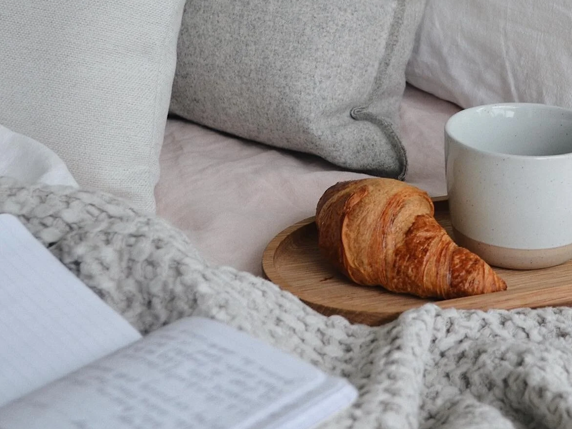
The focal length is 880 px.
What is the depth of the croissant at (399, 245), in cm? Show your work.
Edge pixels: (319, 245), (505, 282)
Actual size: about 14.2 cm
Size in the image = sqrt((505 - 319)^2 + (282 - 245)^2) = 190 px
Distance = focal length * actual size / size in the image = 880 * 14.2 / 190 = 65.8 cm
